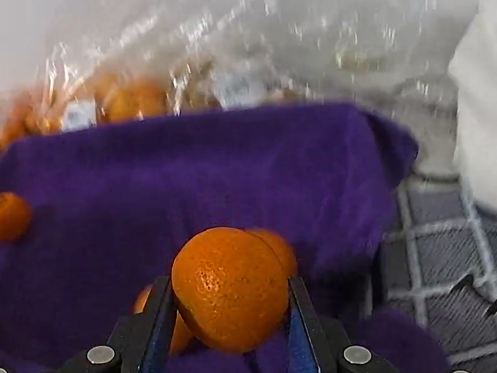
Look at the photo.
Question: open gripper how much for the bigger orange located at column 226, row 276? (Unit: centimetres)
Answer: ~3.3 cm.

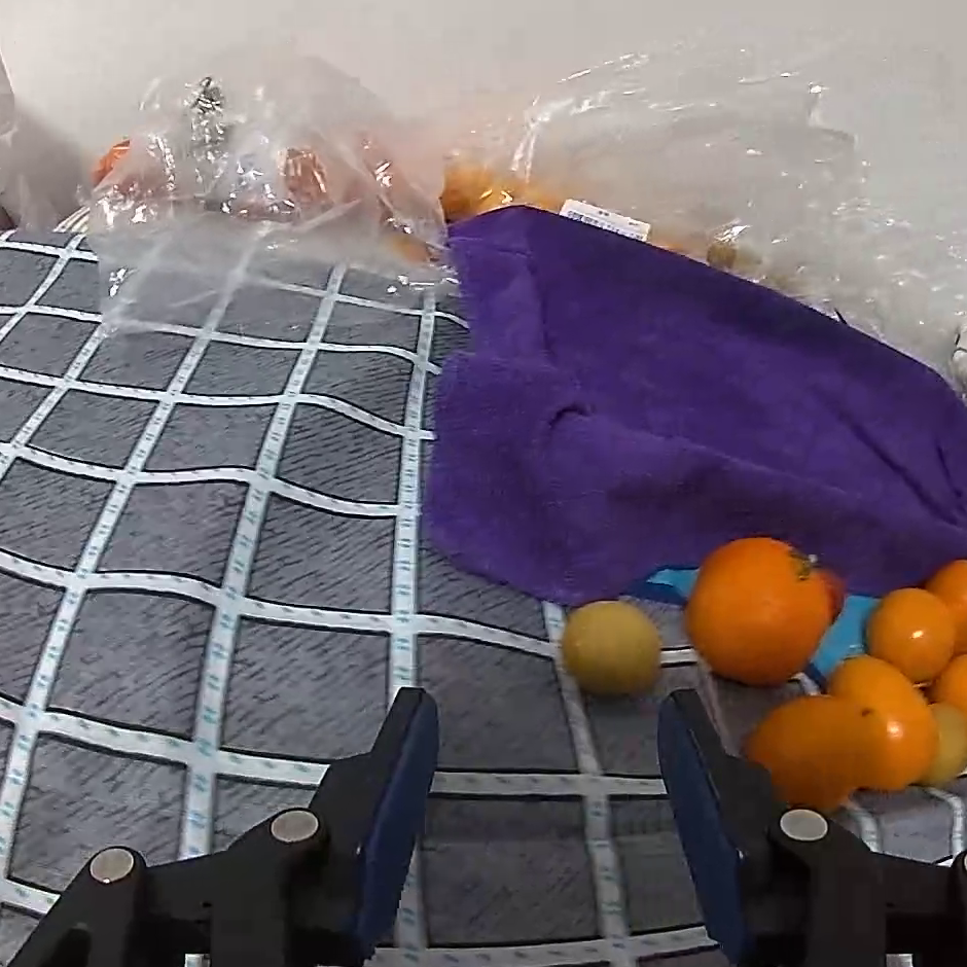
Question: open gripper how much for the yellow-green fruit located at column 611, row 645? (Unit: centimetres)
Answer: ~2.4 cm.

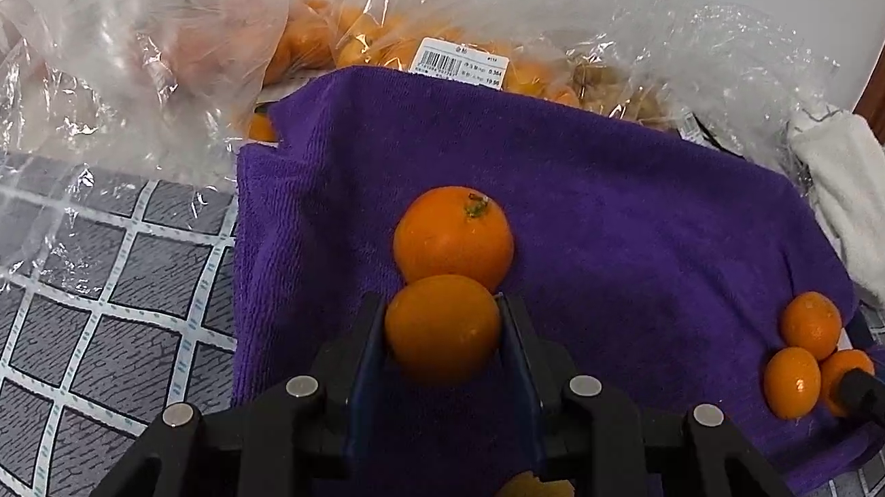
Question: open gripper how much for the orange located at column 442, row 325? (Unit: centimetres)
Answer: ~3.1 cm.

